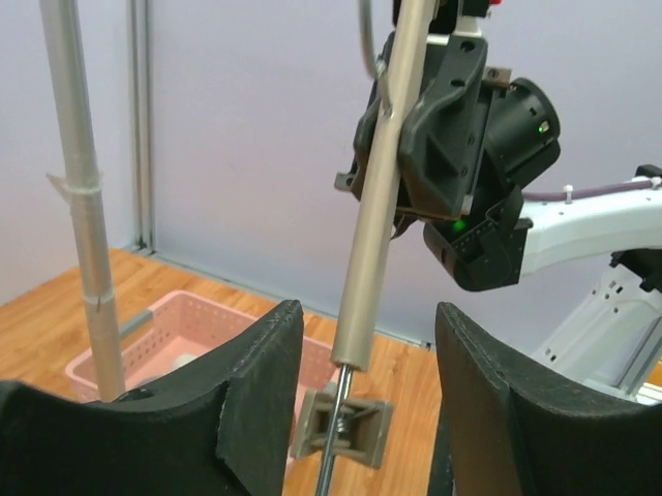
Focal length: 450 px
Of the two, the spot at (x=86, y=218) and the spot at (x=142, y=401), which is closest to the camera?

It's the spot at (x=142, y=401).

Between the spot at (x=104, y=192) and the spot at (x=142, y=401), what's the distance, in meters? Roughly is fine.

~0.92 meters

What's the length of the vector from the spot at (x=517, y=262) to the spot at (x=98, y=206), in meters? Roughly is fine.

I'd say 0.33 meters.

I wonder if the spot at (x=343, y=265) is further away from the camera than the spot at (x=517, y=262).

Yes.

